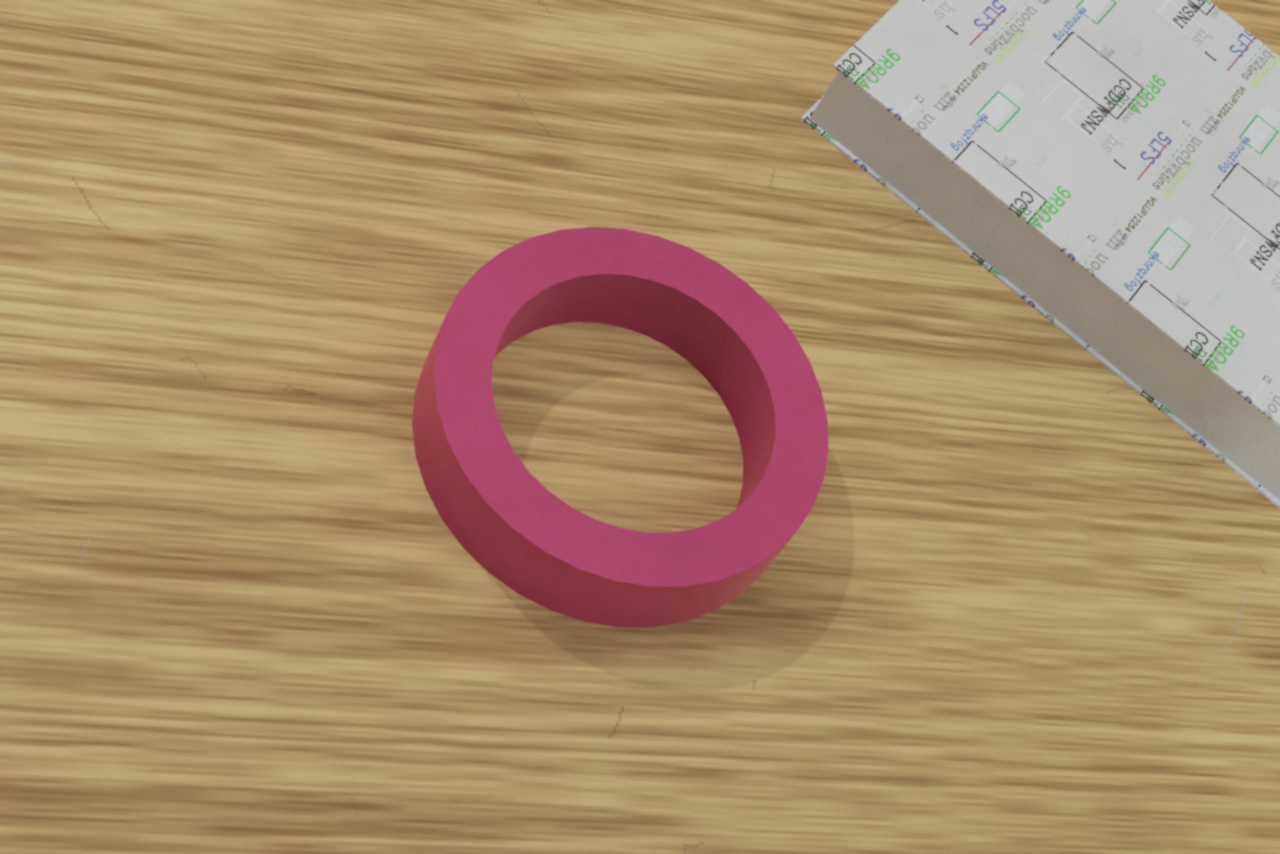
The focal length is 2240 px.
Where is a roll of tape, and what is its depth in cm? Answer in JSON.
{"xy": [680, 319], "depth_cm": 60.1}
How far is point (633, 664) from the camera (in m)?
0.560
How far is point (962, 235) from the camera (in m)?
0.662
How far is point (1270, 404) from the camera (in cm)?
63.6
